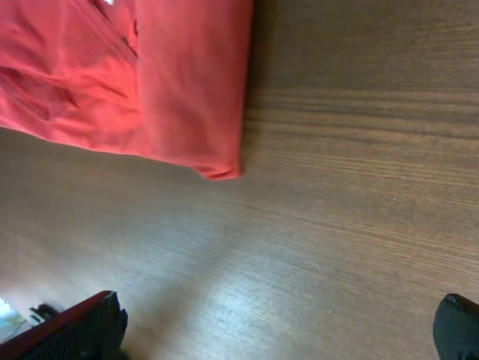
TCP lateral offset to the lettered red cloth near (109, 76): left: 18.4 cm
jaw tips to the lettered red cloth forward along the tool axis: 30.4 cm
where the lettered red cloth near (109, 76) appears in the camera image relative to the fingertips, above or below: above
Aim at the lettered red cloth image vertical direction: up
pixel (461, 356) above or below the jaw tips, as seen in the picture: below
